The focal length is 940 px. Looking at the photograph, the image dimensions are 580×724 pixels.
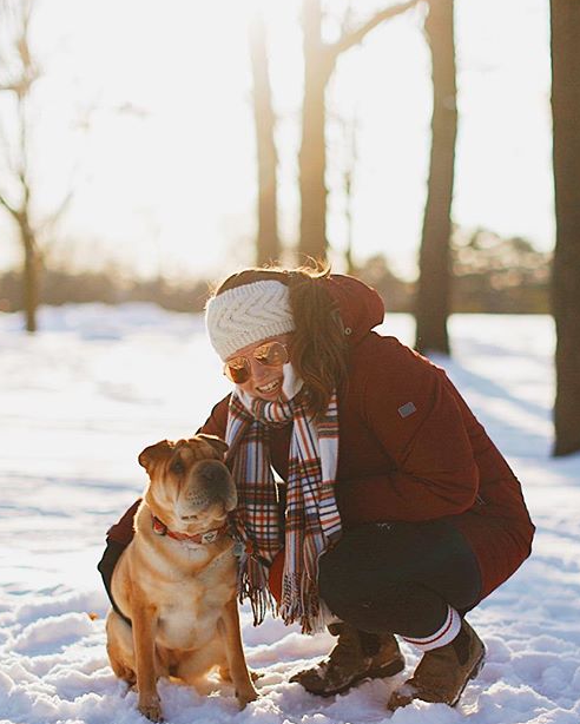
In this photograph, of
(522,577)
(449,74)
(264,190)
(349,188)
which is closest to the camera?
(522,577)

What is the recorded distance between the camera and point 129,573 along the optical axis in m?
3.13

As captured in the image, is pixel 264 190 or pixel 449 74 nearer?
pixel 449 74

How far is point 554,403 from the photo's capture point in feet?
25.7

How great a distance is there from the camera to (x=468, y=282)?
1464 inches

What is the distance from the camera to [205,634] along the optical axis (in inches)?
124

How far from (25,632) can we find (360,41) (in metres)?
11.2

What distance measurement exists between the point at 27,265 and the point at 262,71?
10.8 meters

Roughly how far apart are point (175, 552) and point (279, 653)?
0.90 metres

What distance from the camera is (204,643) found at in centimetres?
318

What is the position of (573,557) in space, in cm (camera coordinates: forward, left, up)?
(497, -150, -103)

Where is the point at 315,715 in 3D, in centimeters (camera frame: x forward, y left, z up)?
(294, -8, -111)

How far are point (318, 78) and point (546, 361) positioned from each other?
627 centimetres

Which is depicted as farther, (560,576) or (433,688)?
(560,576)

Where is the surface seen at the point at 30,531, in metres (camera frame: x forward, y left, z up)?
(5.33, 1.48, -0.97)

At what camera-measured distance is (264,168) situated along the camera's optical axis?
14.3 metres

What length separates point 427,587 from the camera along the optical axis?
2939 mm

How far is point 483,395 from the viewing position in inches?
440

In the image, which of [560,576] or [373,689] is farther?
[560,576]

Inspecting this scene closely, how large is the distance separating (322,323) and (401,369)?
0.28 meters

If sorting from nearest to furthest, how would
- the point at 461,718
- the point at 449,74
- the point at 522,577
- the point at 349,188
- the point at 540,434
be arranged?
the point at 461,718 → the point at 522,577 → the point at 540,434 → the point at 449,74 → the point at 349,188

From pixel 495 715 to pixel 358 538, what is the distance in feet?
2.26

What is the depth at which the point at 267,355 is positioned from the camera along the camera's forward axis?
2984mm
